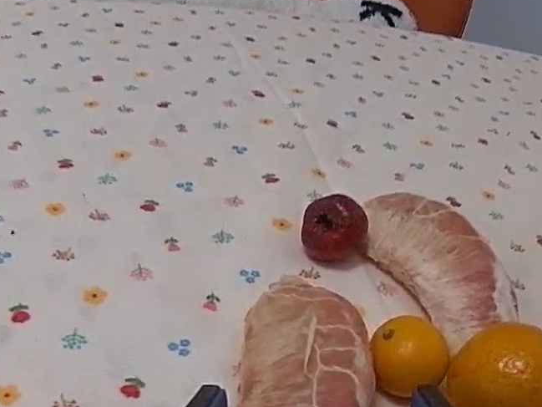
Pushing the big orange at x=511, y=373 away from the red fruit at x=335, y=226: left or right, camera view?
Right
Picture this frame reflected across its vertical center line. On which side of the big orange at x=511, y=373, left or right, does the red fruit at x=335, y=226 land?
Right
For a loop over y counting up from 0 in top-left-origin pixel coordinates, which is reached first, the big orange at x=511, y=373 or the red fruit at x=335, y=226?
The red fruit
